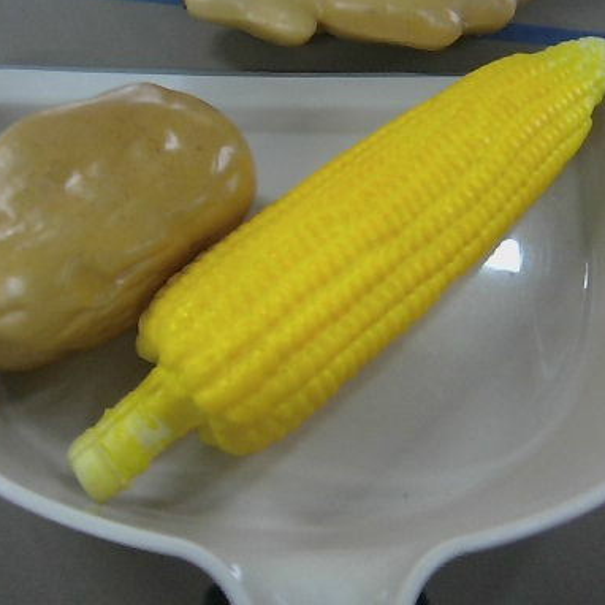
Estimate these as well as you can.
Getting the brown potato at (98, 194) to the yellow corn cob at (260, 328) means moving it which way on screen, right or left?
right
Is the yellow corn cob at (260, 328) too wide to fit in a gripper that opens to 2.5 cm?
yes
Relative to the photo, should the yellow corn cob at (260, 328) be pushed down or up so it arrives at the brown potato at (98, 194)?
up
